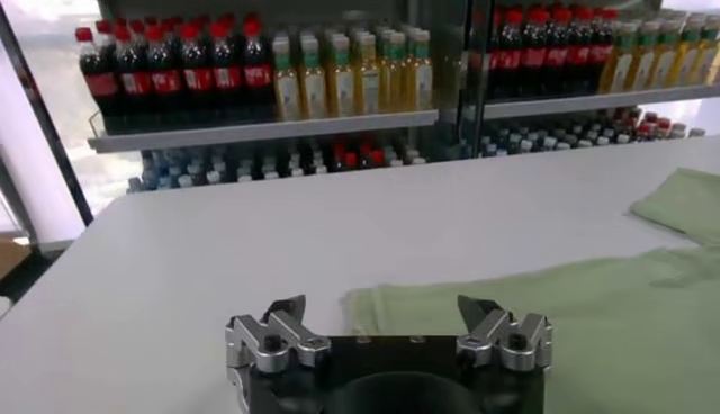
From the camera's point of view, is pixel 140,118 or pixel 493,110 farther away? Answer: Pixel 493,110 is more distant.
Is pixel 534,235 nearer to the camera than pixel 663,185, or the other way round? Answer: The closer one is pixel 534,235.
Compute the depth of pixel 368,251 in camera coordinates. [centimetres] Answer: It's roughly 34.1 centimetres from the lens.
